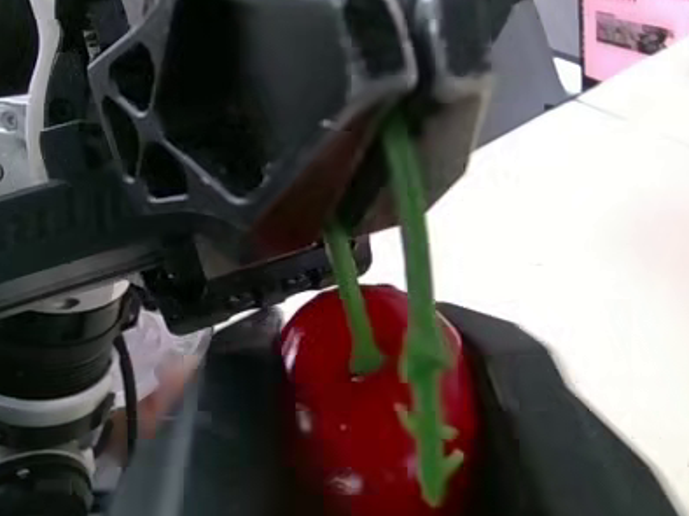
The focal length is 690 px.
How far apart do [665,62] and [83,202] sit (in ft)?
2.135

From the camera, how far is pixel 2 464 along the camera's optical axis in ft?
0.823

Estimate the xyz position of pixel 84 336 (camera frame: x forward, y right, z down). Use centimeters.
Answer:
(24.8, -9.7, 2.9)

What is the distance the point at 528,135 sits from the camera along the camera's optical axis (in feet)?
2.135

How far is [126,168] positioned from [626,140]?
53.4 cm

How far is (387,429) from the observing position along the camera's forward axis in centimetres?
6.8

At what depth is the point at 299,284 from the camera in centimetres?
11.5

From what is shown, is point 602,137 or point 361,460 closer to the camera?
point 361,460

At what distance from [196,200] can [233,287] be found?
3.8 centimetres

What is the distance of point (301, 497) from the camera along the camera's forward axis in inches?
2.74

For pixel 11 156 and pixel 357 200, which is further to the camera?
pixel 11 156

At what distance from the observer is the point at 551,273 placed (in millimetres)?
457

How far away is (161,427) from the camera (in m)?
0.066

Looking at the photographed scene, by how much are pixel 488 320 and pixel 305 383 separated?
0.078ft

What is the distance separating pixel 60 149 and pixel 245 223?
0.054m

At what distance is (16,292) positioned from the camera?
0.335ft

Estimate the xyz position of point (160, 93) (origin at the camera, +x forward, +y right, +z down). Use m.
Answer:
(0.070, -0.019, -0.017)

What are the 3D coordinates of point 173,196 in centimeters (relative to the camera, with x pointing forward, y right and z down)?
(8.2, -2.1, -0.7)

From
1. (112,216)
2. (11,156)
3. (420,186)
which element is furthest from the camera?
(11,156)

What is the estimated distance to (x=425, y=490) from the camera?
67mm

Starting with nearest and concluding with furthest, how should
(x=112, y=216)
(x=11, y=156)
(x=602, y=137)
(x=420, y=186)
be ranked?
(x=420, y=186), (x=112, y=216), (x=11, y=156), (x=602, y=137)

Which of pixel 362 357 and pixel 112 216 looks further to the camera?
pixel 112 216

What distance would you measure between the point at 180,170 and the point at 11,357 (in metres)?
0.195
